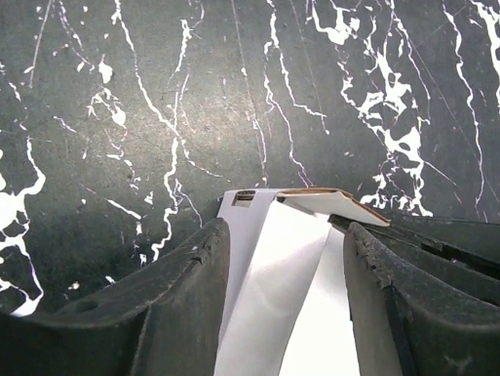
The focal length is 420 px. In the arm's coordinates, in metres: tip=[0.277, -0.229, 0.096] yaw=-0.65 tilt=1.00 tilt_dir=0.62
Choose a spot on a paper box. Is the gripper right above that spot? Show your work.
Paper box: pixel (277, 366)
Spot straight below the gripper: (283, 230)
Gap right in the image ≈ -0.002 m
Gap up in the image ≈ -0.047 m
Image right, in the arm's axes = (cos(yaw), sin(yaw)) = (cos(-0.65), sin(-0.65)) = (0.796, -0.605)
Image up, in the arm's axes = (-sin(yaw), cos(yaw)) = (0.605, 0.796)
Move = gap right × image right + gap up × image up = -0.002 × (0.796, -0.605) + (-0.047) × (0.605, 0.796) = (-0.030, -0.036) m
New position = tip + move = (0.277, -0.229) + (-0.030, -0.036) = (0.247, -0.265) m
Length of the move = √((-0.030)² + (-0.036)²) = 0.047 m
Lined up (within 0.02 m)? 0.047 ≥ 0.02, so no
